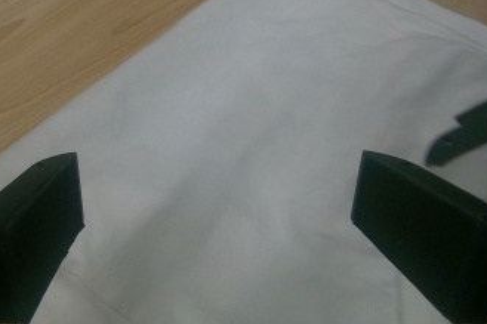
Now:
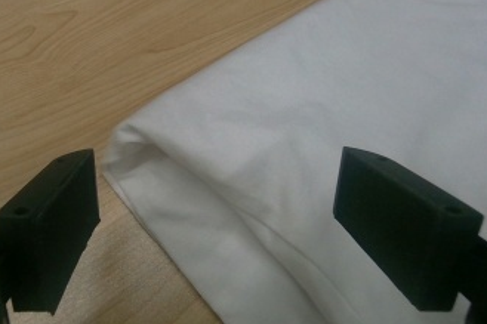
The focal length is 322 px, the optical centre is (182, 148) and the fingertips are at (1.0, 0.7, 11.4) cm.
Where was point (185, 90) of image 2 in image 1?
[3, 160]
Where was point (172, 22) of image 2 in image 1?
[20, 78]
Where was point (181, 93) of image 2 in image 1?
out of view
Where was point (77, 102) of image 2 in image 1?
out of view
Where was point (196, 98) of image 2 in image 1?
[11, 166]
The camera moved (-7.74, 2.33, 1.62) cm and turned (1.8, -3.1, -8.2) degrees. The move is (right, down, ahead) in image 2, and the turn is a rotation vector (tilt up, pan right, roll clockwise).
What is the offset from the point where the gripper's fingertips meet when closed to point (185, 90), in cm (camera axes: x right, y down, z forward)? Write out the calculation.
Same point in image 1: (3, 160)
Lens distortion: small
With the camera's turn undone = (3, 160) rotated by (-1.8, 3.1, 8.2) degrees = (24, 146)
Parallax in x = 24 - 185 = -161 px
Pixels from centre = 24 - 182 = -158 px
Depth = (focal length * move right - pixels from centre * move ahead) / parallax = (322 * (-7.74) - (-158) * 1.62) / (-161) = (-2492.28 - (-255.96)) / (-161) = -2236.32 / (-161) = 13.9 cm
Right of the camera = (x - centre x) * depth / focal length = (185 - 182) * 13.9 / 322 = 0.1 cm
Down from the camera = (y - centre y) * depth / focal length = (90 - 148) * 13.9 / 322 = -2.5 cm
Offset = (right, down, depth) - fingertips = (0.1, -2.5, 13.9) - (1.0, 0.7, 11.4) = (-0.9, -3.2, 2.5) cm
Between the fingers? no
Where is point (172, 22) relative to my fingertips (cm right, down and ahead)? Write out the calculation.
Same point in image 1: (20, 78)
Lens distortion: small
With the camera's turn undone = (20, 78) rotated by (-1.8, 3.1, 8.2) degrees = (53, 70)
Parallax in x = 53 - 172 = -119 px
Pixels from centre = 53 - 182 = -129 px
Depth = (focal length * move right - pixels from centre * move ahead) / parallax = (322 * (-7.74) - (-129) * 1.62) / (-119) = (-2492.28 - (-208.98)) / (-119) = -2283.3 / (-119) = 19.2 cm
Right of the camera = (x - centre x) * depth / focal length = (172 - 182) * 19.2 / 322 = -0.6 cm
Down from the camera = (y - centre y) * depth / focal length = (22 - 148) * 19.2 / 322 = -7.5 cm
Offset = (right, down, depth) - fingertips = (-0.6, -7.5, 19.2) - (1.0, 0.7, 11.4) = (-1.6, -8.2, 7.8) cm
Between the fingers? no
